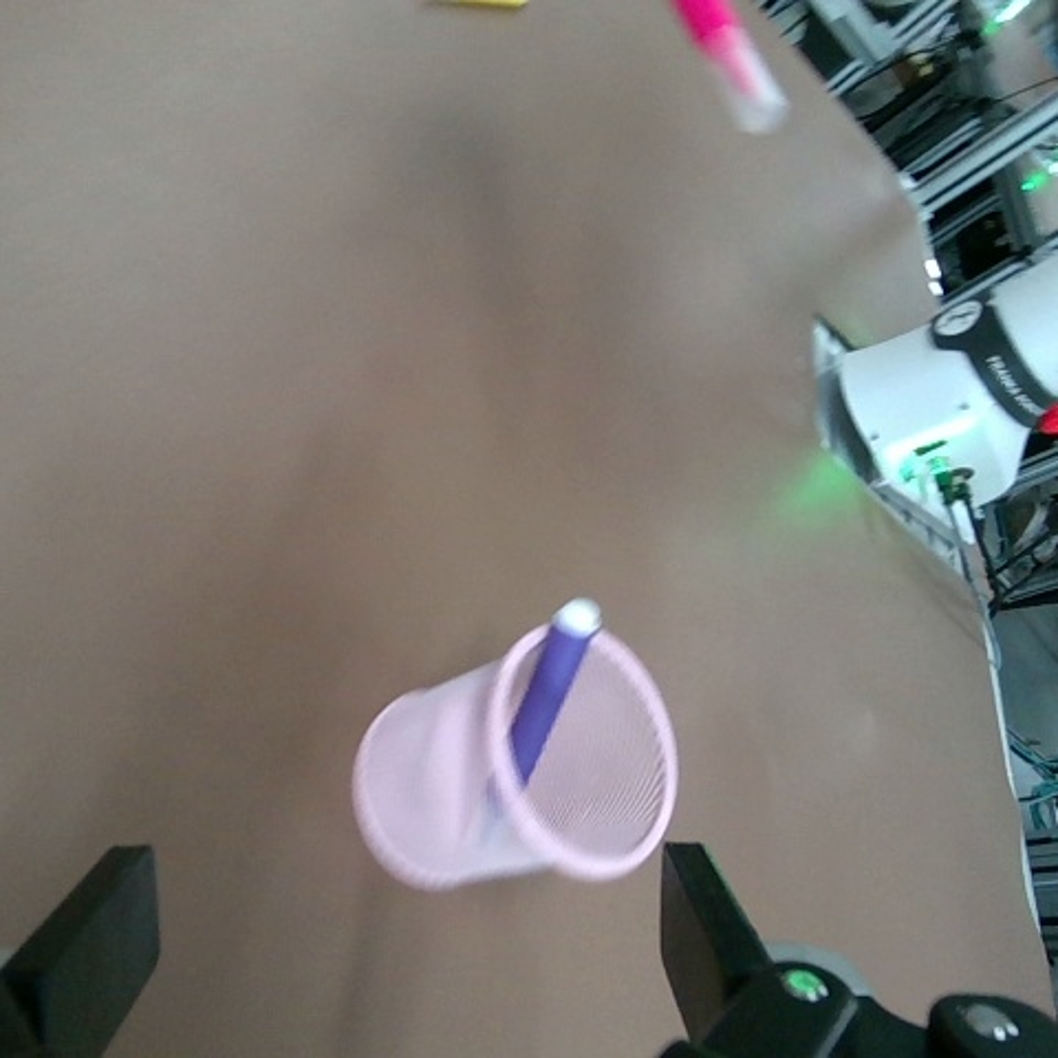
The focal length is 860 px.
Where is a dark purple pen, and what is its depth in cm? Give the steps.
Pixel: (545, 691)
Opposite edges: (513, 759), (587, 599)
Size in the image = sqrt((587 - 513)^2 + (759 - 599)^2) = 176 px
Real size: about 6.3 cm
Distance from the camera = focal length * real size / size in the image = 860 * 6.3 / 176 = 30.8 cm
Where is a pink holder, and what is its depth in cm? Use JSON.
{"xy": [508, 776], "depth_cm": 29.0}
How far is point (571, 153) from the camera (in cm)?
68.9
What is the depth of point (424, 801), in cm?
32.6
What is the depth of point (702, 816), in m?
0.475
